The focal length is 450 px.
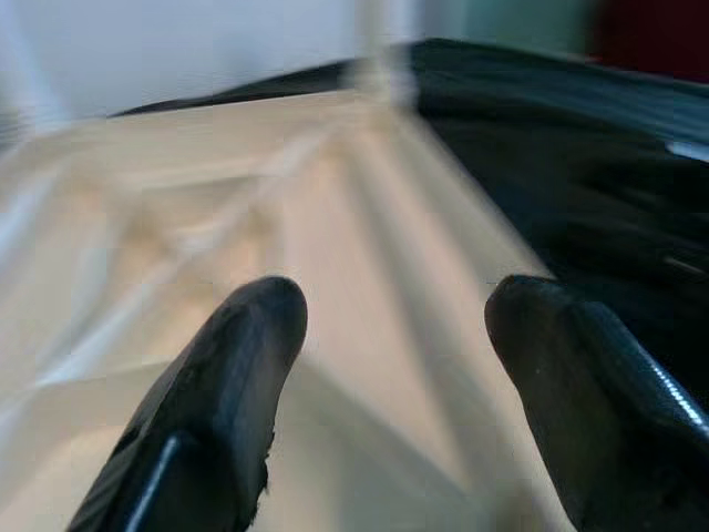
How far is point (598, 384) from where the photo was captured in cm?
6.2

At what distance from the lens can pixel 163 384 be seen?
6.4 cm

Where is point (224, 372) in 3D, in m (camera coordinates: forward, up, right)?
(0.064, -0.015, -0.019)

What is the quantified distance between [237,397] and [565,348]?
0.050m

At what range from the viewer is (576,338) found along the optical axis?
0.069 meters

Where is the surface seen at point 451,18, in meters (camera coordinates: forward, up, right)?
(0.841, 0.463, 0.174)

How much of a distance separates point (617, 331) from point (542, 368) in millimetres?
14

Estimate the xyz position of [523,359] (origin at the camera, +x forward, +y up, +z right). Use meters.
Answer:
(0.085, -0.018, 0.031)

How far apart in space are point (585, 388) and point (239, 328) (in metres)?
0.052

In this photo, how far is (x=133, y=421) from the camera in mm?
62

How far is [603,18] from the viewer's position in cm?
86.5

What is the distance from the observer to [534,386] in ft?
0.262

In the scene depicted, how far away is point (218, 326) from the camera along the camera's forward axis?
0.072 metres

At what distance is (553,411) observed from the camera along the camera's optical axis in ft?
0.239

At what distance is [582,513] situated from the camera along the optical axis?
2.60 inches
